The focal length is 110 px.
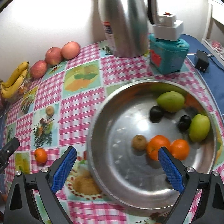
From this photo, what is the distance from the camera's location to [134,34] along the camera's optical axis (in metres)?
0.219

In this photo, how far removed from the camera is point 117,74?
0.861 ft

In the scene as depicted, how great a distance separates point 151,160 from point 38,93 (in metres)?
0.405

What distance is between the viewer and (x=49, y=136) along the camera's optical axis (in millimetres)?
233

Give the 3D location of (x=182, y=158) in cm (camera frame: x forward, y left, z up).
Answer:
(13.2, -11.6, -7.6)

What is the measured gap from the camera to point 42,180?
54mm

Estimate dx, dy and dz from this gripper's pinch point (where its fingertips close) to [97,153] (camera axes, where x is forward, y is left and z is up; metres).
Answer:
(0.045, 0.032, -0.028)

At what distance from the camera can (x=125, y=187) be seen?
14.9cm

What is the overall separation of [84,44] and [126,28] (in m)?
0.238

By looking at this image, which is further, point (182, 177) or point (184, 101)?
point (184, 101)

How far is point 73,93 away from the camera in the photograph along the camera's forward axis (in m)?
0.268

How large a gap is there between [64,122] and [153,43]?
280mm

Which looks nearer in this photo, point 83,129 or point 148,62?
point 83,129

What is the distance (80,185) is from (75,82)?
10.25 inches

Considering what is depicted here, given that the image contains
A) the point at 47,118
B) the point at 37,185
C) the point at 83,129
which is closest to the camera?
the point at 37,185

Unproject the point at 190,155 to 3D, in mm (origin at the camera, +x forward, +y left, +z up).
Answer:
(148, -149, -81)

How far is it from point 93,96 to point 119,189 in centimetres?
20.7

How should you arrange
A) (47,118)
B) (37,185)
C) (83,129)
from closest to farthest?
(37,185), (83,129), (47,118)

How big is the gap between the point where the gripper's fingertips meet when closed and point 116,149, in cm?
6.5

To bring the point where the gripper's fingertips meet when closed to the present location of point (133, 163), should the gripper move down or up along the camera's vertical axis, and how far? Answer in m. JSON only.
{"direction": "down", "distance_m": 0.048}

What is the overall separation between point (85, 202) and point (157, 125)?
0.216 meters

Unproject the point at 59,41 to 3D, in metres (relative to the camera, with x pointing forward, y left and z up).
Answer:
(0.327, 0.222, 0.297)

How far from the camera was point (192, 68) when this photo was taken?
228mm

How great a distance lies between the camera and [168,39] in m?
0.152

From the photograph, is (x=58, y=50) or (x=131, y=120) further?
(x=58, y=50)

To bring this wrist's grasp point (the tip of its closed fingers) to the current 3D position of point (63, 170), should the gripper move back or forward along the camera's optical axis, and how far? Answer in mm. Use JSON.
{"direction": "back", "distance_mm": 50}

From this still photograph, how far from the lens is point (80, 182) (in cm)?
17.4
